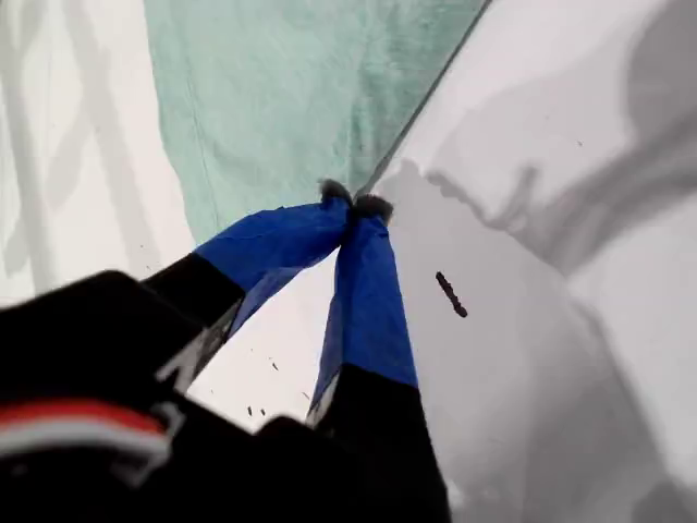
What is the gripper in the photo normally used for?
Grasping and moving objects

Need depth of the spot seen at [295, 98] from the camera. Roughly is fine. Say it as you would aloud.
twenty-nine centimetres

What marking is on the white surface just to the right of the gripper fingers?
A short, dark line

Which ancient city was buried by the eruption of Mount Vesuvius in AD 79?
The Roman city of Pompeii was buried by the eruption.

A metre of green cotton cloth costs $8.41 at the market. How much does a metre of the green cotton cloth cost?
$8.41

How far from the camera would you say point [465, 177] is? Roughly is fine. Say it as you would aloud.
twenty-three centimetres

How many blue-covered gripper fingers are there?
Two

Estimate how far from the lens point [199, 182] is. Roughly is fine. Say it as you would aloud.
thirty-four centimetres

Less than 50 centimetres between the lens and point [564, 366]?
yes

